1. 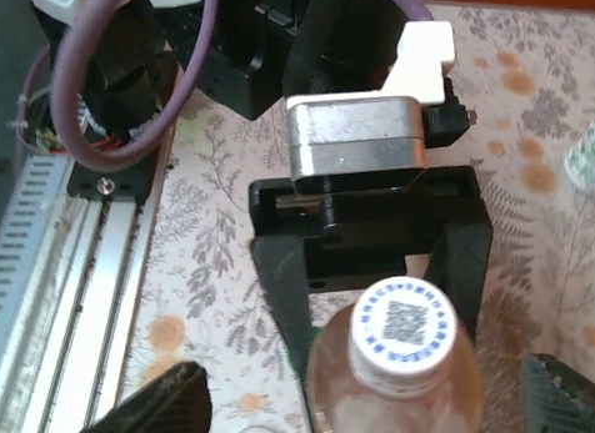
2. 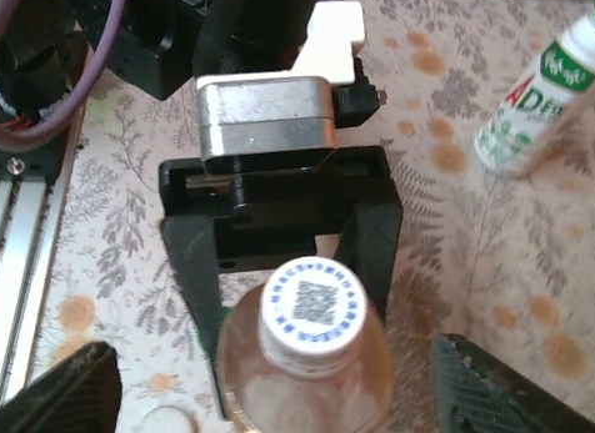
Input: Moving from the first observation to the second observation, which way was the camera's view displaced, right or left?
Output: right
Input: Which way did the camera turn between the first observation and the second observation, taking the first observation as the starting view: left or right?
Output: right
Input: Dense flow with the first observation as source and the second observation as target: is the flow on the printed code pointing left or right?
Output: left
